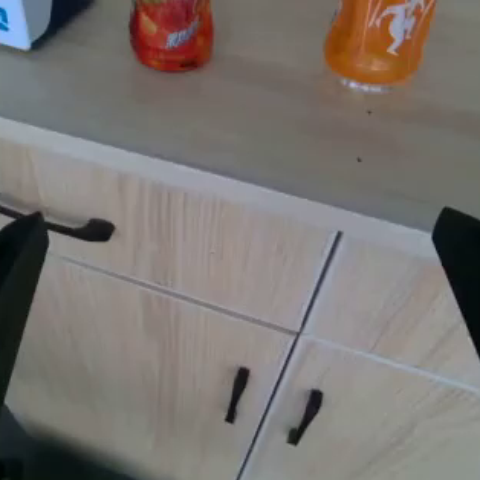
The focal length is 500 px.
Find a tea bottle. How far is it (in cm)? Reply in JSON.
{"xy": [173, 16], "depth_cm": 33.6}
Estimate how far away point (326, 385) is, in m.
0.525
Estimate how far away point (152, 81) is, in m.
0.359
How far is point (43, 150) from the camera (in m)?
0.344
